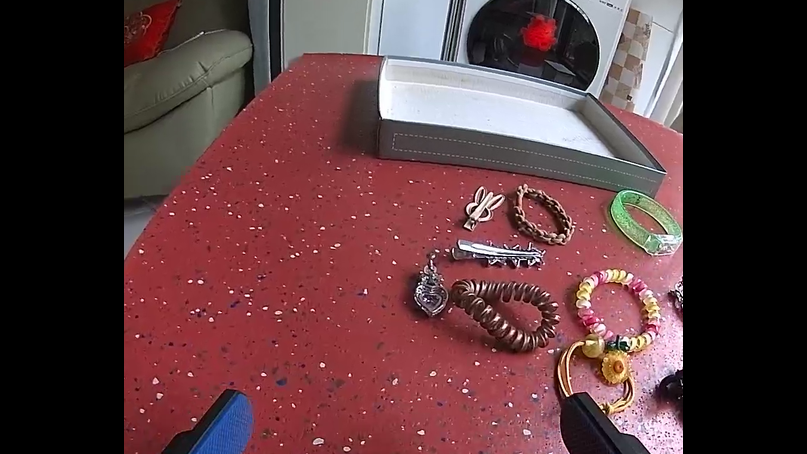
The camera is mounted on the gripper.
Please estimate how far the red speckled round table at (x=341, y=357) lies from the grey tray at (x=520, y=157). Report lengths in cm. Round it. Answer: 22
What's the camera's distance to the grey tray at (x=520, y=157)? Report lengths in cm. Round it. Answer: 30
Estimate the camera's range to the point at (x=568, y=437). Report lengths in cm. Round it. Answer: 9
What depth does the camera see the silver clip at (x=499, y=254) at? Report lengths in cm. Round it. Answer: 22
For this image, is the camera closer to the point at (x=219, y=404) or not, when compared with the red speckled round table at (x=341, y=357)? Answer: yes
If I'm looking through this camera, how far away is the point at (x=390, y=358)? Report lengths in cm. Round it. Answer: 17
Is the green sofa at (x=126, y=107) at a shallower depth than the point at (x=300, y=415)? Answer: no
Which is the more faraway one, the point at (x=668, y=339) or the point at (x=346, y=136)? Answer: point at (x=346, y=136)
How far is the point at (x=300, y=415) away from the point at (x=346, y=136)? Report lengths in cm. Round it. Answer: 25
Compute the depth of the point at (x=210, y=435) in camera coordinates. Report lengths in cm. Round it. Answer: 7
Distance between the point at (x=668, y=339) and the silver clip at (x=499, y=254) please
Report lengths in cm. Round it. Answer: 13
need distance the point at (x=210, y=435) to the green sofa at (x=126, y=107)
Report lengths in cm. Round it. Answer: 99
